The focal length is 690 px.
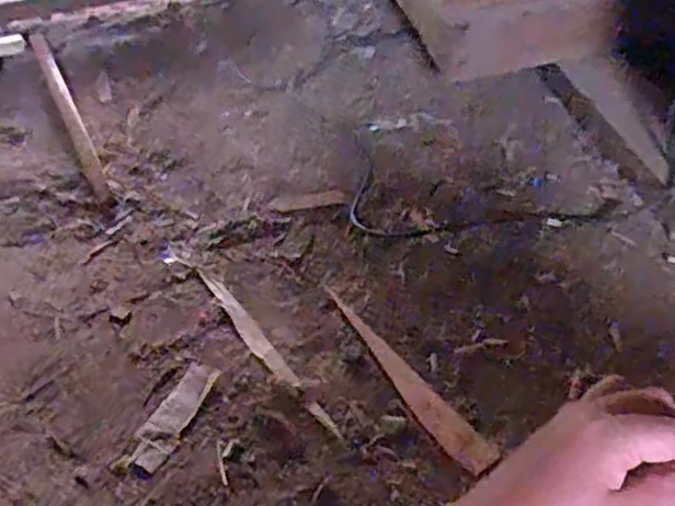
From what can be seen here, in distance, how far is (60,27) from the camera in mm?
1507

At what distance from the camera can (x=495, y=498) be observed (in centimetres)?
37.2

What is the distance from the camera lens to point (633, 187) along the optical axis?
0.970 m

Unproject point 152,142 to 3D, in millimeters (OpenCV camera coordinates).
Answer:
(-327, -195, 1226)

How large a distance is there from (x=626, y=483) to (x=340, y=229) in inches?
27.01

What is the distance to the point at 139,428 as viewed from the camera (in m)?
0.807

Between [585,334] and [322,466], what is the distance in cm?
34.6

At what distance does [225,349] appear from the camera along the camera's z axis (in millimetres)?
884

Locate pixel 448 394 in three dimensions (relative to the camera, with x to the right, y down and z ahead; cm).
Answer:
(13.0, 16.6, 80.9)

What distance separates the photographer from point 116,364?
876mm

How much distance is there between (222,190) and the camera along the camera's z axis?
3.631 feet

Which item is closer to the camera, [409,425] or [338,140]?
[409,425]

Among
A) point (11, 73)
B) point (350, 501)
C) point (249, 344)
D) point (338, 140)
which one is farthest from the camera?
point (11, 73)

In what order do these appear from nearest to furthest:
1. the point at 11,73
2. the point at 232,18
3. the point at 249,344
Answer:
the point at 249,344 → the point at 11,73 → the point at 232,18

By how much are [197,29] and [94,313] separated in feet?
2.565

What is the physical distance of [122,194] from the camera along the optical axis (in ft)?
3.656

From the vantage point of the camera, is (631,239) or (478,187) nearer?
(631,239)

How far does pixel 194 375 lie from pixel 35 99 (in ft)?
2.454

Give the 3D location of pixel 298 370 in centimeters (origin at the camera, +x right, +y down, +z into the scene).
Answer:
(-4.7, 14.3, 84.2)

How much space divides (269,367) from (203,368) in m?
0.087

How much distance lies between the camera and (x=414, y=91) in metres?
1.231

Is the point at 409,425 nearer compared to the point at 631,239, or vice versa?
the point at 409,425

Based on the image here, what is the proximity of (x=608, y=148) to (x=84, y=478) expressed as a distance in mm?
835
